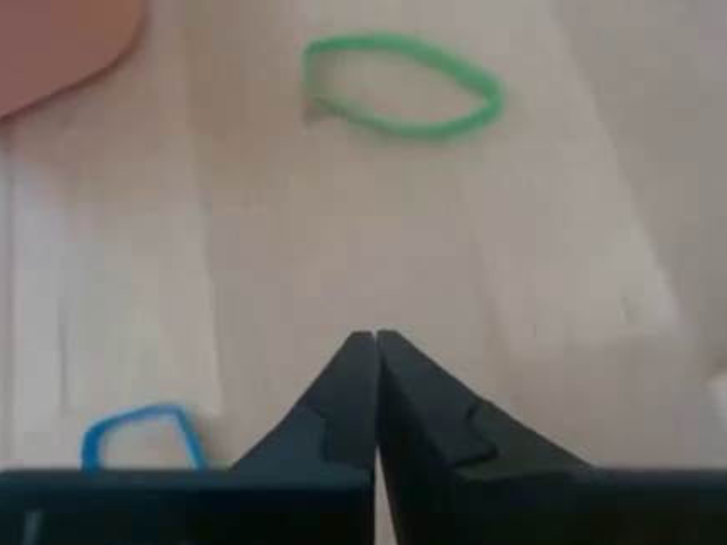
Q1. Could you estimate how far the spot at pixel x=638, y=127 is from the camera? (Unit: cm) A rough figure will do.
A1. Maybe 17 cm.

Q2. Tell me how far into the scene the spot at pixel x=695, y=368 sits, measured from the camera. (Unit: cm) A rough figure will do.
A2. About 15 cm.

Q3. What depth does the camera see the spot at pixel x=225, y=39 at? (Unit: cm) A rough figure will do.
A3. Around 22 cm.

